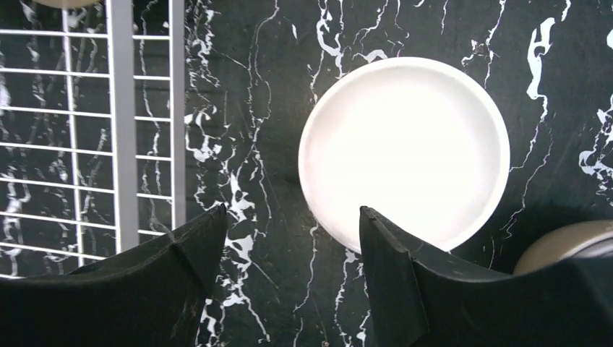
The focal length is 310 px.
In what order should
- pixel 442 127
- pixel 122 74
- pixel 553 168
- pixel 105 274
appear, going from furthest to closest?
pixel 553 168 > pixel 442 127 > pixel 122 74 > pixel 105 274

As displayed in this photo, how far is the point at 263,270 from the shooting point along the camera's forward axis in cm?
26.2

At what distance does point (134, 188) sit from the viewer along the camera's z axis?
155mm

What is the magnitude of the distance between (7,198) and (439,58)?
0.391 meters

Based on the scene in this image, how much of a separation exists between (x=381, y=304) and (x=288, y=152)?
156 mm

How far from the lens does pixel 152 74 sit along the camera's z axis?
25.0 centimetres

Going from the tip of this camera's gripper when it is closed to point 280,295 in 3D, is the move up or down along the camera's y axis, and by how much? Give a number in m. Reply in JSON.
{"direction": "down", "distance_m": 0.082}

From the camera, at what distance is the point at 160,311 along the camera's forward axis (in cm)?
8.1

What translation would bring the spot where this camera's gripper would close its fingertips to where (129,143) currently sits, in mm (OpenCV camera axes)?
(-77, -34, 0)

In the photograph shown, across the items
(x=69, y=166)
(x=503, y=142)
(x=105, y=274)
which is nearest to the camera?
(x=105, y=274)

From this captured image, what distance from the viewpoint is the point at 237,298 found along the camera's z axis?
269 mm

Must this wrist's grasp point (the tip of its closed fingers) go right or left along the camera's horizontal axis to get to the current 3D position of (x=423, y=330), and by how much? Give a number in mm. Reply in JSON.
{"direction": "right", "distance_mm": 34}

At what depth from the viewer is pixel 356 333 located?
0.848 feet

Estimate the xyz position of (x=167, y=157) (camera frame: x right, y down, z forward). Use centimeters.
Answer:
(-11.6, -1.6, 25.9)

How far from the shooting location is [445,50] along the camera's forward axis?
0.217 m

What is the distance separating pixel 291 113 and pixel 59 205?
9.03 inches

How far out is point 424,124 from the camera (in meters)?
0.199

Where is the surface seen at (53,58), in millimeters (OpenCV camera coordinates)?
(-212, -99, 260)

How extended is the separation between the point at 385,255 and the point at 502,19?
0.201m

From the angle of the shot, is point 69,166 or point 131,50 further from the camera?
point 69,166

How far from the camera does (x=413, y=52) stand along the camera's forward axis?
0.722 feet

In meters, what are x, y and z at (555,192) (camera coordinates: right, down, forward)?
(0.176, 0.011, 0.220)

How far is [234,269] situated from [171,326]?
18.3cm

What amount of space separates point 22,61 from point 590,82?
437 mm

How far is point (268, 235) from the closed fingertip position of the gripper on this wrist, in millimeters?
114

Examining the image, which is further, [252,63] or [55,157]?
[55,157]

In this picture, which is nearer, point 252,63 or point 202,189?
point 252,63
